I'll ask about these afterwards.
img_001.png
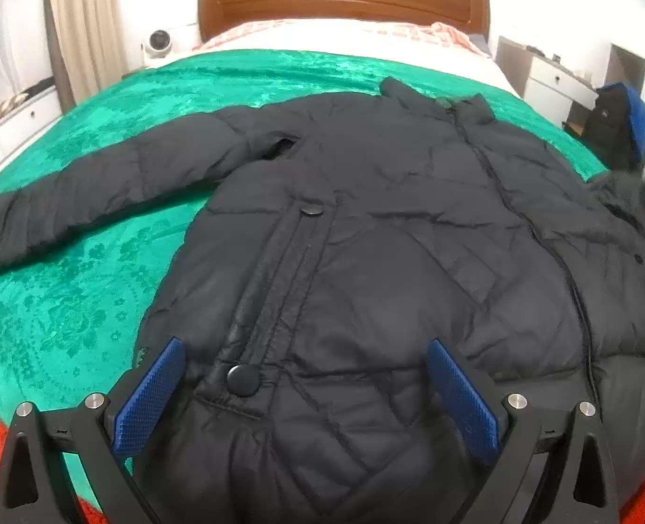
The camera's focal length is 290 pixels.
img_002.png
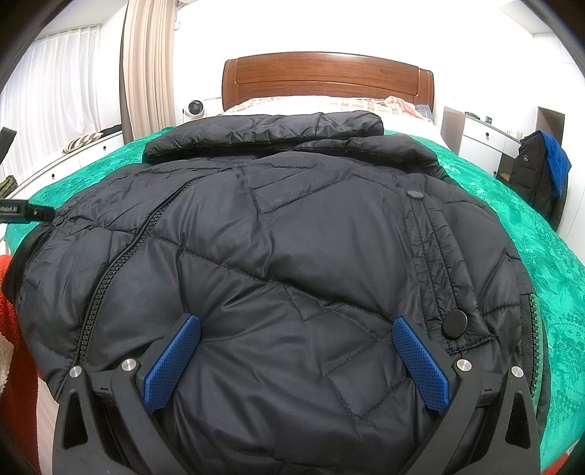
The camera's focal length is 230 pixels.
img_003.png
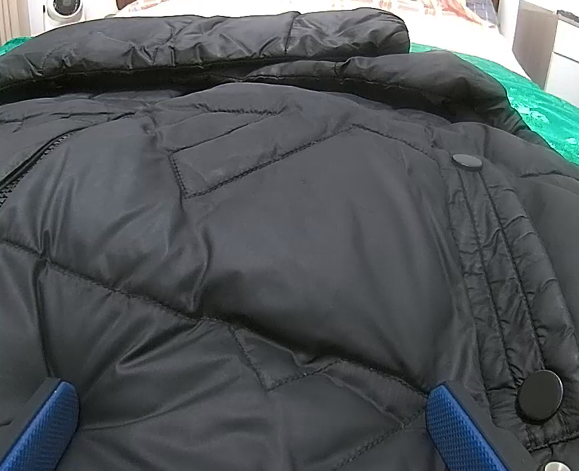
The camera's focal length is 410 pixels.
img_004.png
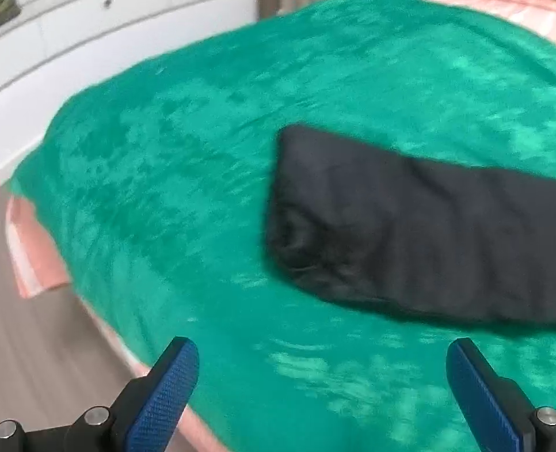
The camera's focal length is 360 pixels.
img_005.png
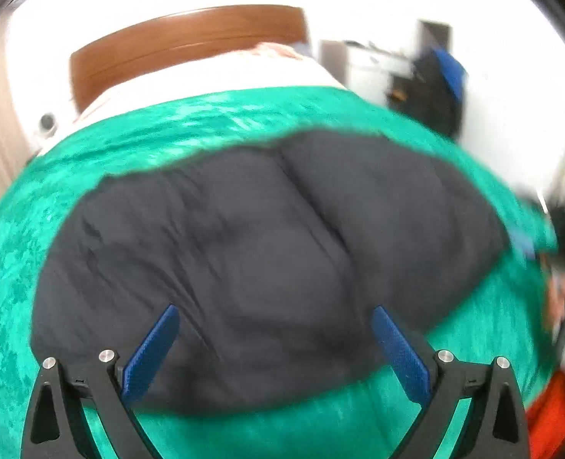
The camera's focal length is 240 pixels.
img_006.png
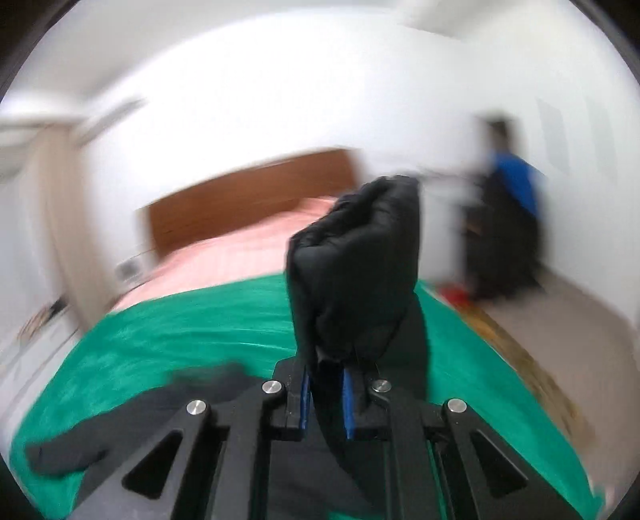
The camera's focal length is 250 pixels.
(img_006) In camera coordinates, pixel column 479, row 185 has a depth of 119.2 centimetres.
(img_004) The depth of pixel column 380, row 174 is 23.2 centimetres.
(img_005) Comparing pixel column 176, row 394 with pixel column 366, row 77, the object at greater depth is pixel column 366, row 77.
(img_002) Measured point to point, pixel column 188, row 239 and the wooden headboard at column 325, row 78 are 199.4 centimetres apart.
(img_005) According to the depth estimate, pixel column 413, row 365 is 6.5 centimetres from the camera.
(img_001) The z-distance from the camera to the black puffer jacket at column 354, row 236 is 17.4 centimetres.
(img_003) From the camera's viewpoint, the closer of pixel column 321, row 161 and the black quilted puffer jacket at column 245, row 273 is the black quilted puffer jacket at column 245, row 273.
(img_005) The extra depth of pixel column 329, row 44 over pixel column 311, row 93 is 63.4 centimetres.
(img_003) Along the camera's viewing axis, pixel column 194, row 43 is 25.7 centimetres out.
